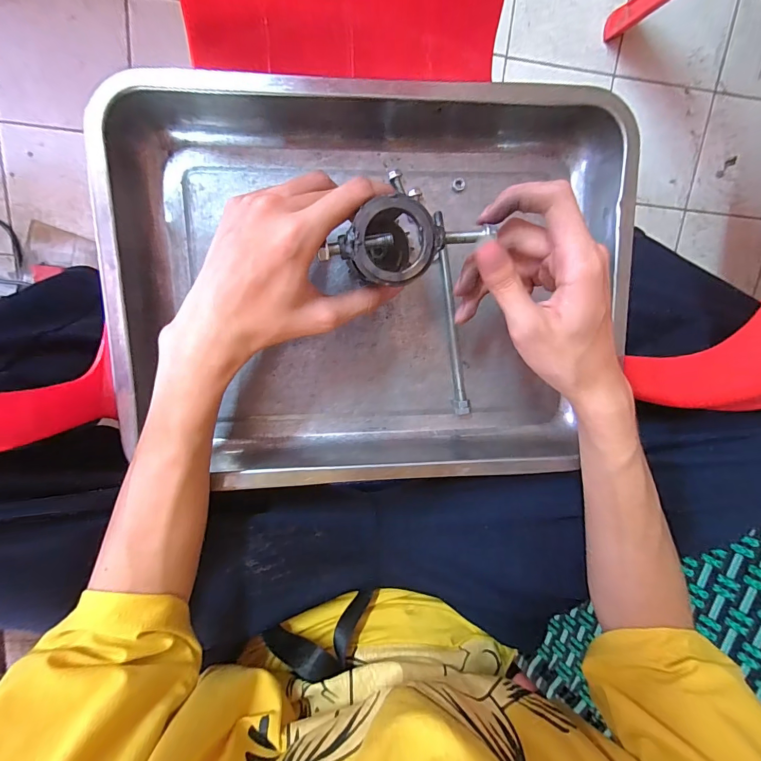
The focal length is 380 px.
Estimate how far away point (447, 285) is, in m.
0.32
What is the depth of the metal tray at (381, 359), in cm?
30.8
